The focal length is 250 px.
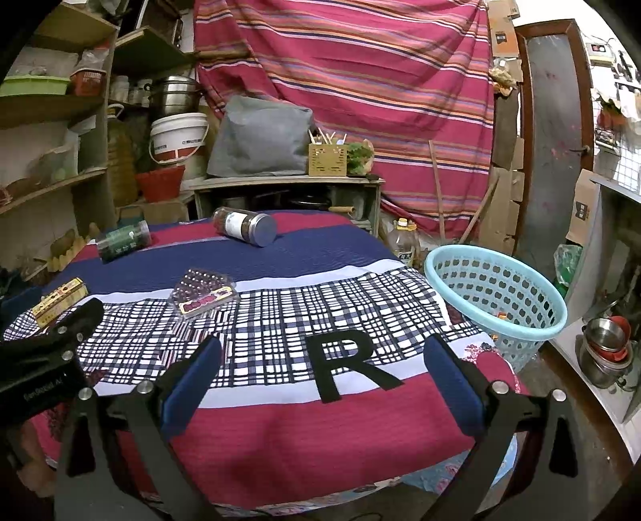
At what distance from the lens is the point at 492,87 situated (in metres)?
1.071

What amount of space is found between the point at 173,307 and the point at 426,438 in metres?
0.299

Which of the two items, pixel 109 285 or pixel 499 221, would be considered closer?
pixel 109 285

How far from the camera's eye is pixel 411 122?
1198mm

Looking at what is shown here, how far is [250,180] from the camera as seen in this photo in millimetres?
862

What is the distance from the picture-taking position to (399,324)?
237 mm

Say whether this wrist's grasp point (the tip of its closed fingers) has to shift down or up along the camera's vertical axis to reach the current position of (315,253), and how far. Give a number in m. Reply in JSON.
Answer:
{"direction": "up", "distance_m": 0.053}

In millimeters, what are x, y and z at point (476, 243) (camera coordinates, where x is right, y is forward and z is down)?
(1159, 1580, -144)

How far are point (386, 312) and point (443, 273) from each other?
8.52 inches

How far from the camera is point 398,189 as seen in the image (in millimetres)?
1376

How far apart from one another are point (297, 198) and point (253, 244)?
2.063ft

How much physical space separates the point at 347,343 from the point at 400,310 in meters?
0.072

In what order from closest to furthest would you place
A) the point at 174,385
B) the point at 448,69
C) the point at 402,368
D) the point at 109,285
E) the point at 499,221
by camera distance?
the point at 174,385 → the point at 402,368 → the point at 109,285 → the point at 448,69 → the point at 499,221

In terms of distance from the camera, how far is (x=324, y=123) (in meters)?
1.148

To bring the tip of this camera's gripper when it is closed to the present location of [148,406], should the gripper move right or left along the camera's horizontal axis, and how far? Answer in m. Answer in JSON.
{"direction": "left", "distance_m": 0.054}

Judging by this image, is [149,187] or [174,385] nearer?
[174,385]

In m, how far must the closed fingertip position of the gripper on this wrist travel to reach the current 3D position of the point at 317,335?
0.106

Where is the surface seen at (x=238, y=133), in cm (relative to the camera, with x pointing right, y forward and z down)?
(-34.6, 88.6, -54.1)

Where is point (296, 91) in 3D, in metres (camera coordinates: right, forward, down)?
(-0.130, 1.054, -0.890)

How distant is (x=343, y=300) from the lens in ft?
0.913

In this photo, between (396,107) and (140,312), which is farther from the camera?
(396,107)

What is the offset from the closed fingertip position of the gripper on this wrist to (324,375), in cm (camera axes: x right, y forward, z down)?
(0.1, 5.7, 5.5)

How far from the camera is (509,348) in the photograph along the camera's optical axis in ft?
0.709

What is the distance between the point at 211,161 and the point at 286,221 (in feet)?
2.507

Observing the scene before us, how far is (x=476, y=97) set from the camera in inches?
43.95

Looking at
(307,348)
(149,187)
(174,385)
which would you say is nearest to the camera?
(174,385)

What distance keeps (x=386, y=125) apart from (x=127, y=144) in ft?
4.391
